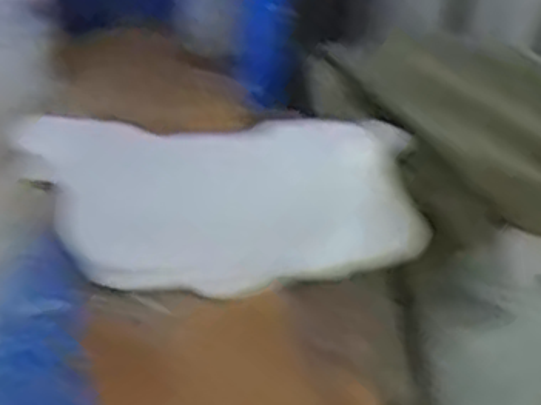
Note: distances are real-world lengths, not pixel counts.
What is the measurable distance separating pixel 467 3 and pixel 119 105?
0.353m

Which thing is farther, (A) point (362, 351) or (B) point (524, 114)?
(B) point (524, 114)

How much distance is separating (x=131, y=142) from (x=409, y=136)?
231 millimetres

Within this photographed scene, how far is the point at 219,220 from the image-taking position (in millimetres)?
657

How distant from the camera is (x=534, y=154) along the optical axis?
0.736 meters

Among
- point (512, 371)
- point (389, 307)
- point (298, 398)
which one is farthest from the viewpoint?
point (512, 371)

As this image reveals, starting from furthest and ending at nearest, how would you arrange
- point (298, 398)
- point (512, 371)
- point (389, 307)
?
point (512, 371) > point (389, 307) > point (298, 398)

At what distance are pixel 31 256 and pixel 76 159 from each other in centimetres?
8.1

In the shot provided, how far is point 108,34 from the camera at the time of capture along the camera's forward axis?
760 mm

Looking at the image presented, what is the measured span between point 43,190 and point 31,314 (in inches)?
4.10

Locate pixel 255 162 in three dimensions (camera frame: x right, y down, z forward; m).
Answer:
(-0.011, -0.028, 0.675)

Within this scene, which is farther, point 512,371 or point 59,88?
point 512,371

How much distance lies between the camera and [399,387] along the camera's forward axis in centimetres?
66.8

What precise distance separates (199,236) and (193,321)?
2.28 inches

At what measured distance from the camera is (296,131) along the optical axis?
71.0 centimetres

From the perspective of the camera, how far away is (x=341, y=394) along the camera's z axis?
1.977 feet

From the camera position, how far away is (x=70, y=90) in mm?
739

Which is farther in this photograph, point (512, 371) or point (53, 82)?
point (512, 371)

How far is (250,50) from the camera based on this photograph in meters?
0.750

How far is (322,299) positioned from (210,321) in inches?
3.07

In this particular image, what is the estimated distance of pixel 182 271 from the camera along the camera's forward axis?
2.131ft

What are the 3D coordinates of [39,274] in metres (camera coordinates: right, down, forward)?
(-0.153, 0.048, 0.641)

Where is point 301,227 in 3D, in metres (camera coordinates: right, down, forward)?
(0.022, 0.017, 0.672)
